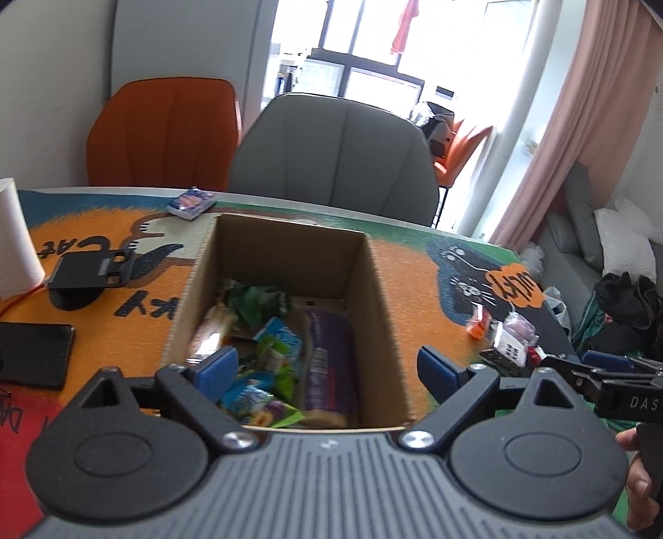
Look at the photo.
**How much farther from the viewer is the grey chair at (336, 154) than the small blue-pink packet at (192, 202)? In m, please.**
The grey chair at (336, 154) is more remote from the camera than the small blue-pink packet at (192, 202) by 0.236 metres.

**How much distance separates the camera from the point at (134, 280)? In m, please.**
The camera is separated from the point at (134, 280) by 0.328 metres.

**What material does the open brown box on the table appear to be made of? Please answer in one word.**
Cardboard

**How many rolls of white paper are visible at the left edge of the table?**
One roll

**What is the distance between the camera and the open cardboard box at (290, 249)? In m, please.**
Looking through the camera, the open cardboard box at (290, 249) is about 0.320 metres away.

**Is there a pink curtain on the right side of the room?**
Yes, a pink curtain hangs on the right side of the room.

**Is the point at (306, 394) or the spot at (89, 272) the nearer one?**
From the camera's viewpoint, the closer of the point at (306, 394) and the spot at (89, 272) is the point at (306, 394).

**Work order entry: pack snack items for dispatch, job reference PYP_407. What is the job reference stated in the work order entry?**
The job reference stated in the work order entry is PYP_407.

